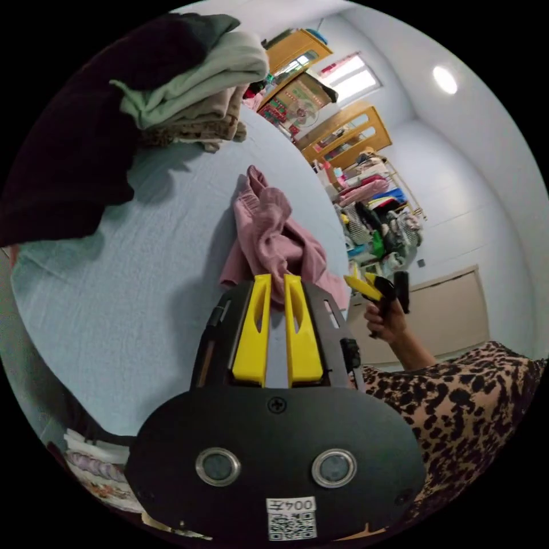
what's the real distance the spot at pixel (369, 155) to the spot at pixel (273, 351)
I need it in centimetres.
294.5

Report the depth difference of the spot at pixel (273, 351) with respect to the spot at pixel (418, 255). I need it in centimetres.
-134.4

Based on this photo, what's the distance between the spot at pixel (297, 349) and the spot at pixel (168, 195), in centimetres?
27.5

